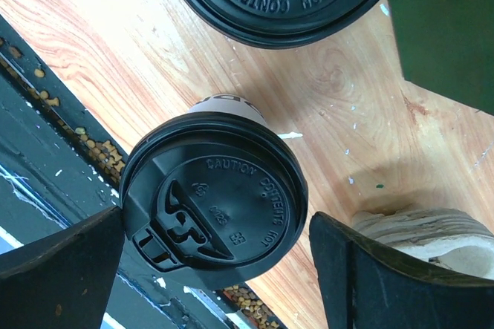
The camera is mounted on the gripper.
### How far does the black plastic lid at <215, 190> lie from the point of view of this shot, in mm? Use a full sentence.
The camera sees the black plastic lid at <215, 190> at a depth of 134 mm.

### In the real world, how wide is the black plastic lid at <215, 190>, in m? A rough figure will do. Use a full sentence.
The physical width of the black plastic lid at <215, 190> comes out to 0.08 m.

